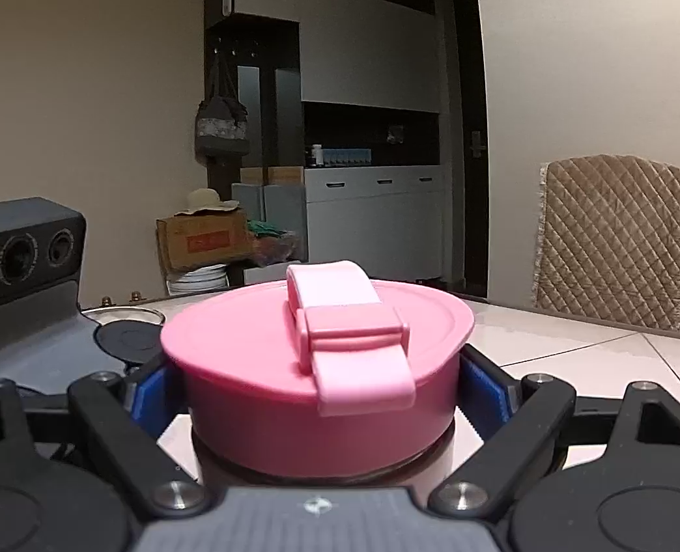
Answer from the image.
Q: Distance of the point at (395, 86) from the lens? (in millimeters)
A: 2748 mm
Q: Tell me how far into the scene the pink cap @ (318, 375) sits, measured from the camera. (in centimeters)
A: 9.2 cm
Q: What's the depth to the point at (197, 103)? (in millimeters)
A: 2326 mm
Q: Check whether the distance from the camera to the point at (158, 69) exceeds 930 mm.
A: yes
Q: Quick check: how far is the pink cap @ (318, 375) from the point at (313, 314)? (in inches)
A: 0.6 in
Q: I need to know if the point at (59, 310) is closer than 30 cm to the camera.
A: yes
